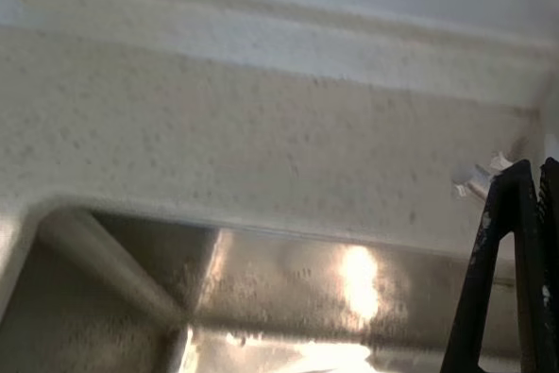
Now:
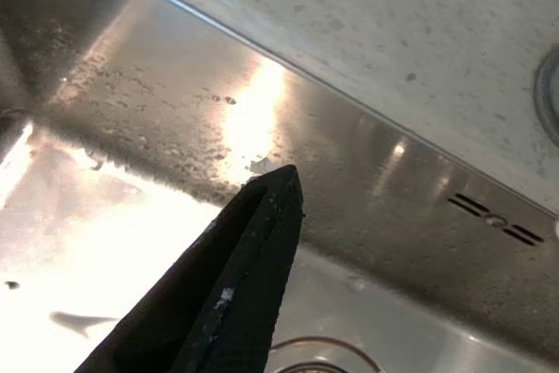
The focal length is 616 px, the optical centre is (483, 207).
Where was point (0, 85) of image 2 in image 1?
[163, 311]
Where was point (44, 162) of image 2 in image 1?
[207, 352]
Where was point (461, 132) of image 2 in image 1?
[464, 239]
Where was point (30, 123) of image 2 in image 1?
[189, 328]
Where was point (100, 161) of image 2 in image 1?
[243, 337]
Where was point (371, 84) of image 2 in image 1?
[388, 231]
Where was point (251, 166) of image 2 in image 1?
[342, 304]
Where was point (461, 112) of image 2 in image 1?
[459, 224]
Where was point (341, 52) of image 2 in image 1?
[360, 218]
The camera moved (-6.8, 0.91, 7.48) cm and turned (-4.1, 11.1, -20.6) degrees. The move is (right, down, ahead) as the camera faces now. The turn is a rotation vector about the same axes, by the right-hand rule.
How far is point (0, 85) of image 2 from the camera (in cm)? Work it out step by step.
Same point in image 1: (163, 311)
Lens distortion: too large to triangulate
Estimated depth ≈ 32.8 cm
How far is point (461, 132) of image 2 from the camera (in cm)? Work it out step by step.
Same point in image 1: (464, 239)
Lens distortion: small
Without the rotation = (464, 239) rotated by (4.1, -11.1, 20.6) degrees = (342, 165)
Disparity in x = 342 − 461 = -119 px
Pixels from centre = 342 − 483 = -141 px
Depth = (focal length × move right − pixels from centre × move ahead) / disparity = (616 × (-6.8) − (-141) × 7.48) / (-119) = (-4188.8 − (-1054.68)) / (-119) = -3134.12 / (-119) = 26.3 cm
